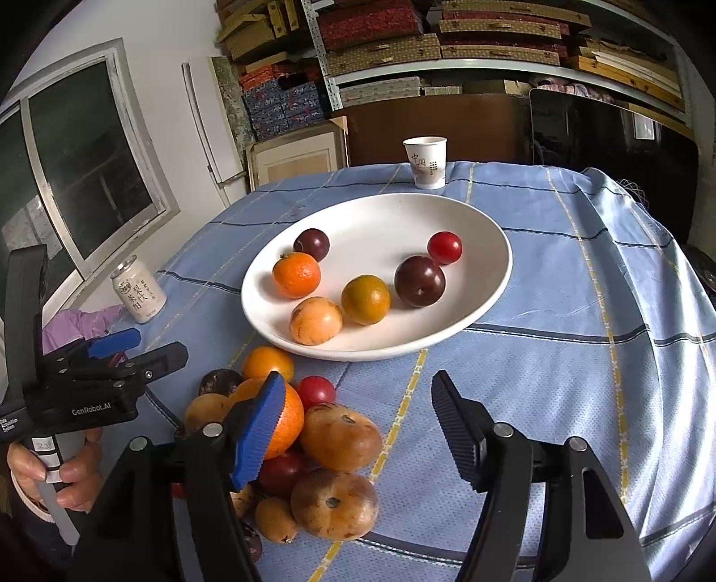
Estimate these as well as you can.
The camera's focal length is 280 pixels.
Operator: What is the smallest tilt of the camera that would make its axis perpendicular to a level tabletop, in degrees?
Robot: 51°.
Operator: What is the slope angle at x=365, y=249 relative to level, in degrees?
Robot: 0°.
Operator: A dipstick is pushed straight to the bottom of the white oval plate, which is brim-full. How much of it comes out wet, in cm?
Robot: 3.3 centimetres.
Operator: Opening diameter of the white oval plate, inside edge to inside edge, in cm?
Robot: 24.9 centimetres.
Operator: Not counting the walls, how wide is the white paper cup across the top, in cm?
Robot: 5.8 centimetres.
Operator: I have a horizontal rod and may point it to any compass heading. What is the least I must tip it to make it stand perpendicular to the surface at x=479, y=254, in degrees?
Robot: 54°.
